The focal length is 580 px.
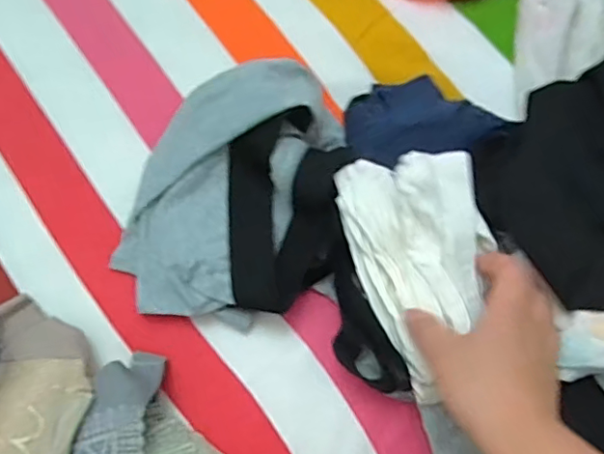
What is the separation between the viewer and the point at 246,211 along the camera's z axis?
42.2 cm

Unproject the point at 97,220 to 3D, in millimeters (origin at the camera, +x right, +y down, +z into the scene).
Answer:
(-165, -5, 467)

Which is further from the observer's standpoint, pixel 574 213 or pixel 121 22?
pixel 121 22

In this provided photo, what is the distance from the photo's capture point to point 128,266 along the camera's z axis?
1.448ft

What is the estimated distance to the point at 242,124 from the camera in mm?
411

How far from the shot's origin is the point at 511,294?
35.6 centimetres

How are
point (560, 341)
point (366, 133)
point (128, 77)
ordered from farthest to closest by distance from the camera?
point (128, 77)
point (366, 133)
point (560, 341)

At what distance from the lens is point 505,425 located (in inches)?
11.54

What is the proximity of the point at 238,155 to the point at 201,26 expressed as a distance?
164 mm

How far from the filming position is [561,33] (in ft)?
1.568

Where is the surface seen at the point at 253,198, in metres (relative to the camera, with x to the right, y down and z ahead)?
(-0.036, -0.021, 0.423)

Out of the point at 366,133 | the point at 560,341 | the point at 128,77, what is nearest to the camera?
the point at 560,341

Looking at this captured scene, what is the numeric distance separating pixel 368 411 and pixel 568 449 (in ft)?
0.572

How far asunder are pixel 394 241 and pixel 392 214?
0.019 meters

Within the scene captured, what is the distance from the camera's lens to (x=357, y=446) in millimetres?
423

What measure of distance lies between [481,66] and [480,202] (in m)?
0.164

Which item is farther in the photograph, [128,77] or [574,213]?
[128,77]

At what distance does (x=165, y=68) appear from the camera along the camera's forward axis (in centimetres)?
50.4

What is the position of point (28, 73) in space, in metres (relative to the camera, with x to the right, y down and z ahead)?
(-0.237, -0.133, 0.501)

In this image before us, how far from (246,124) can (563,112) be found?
22.8 centimetres

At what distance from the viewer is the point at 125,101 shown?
0.496 metres

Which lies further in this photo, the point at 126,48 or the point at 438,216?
the point at 126,48

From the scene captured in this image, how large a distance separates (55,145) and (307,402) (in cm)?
29.5
